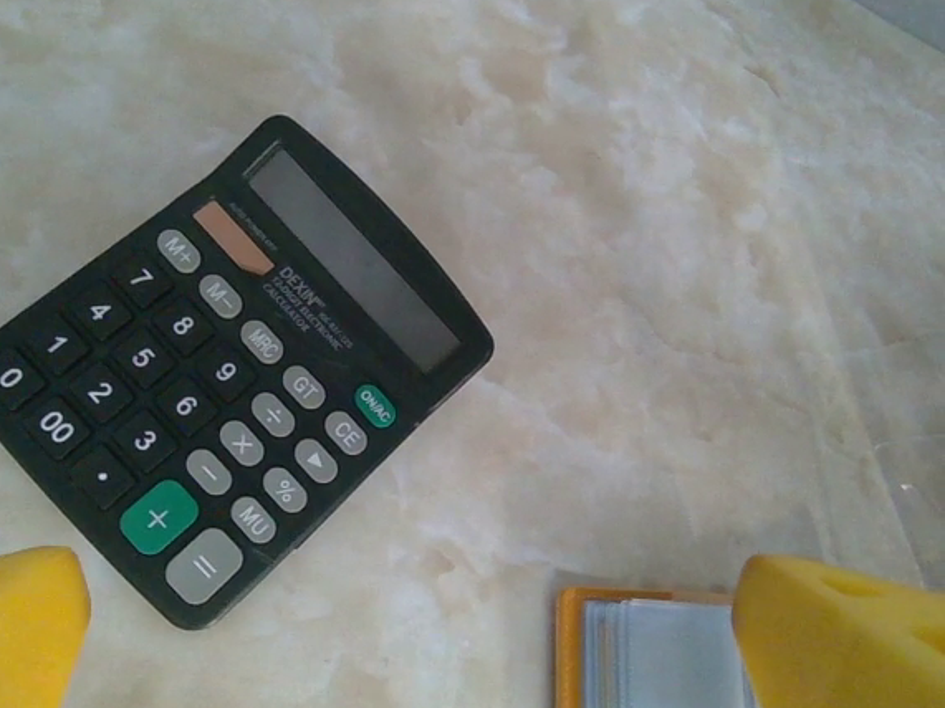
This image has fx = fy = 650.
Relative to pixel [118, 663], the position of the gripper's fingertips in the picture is higher.
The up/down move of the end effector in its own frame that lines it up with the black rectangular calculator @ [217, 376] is 3.3 cm down.
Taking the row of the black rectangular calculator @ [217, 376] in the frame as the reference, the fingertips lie below it.
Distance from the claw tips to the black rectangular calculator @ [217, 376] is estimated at 14.3 cm.
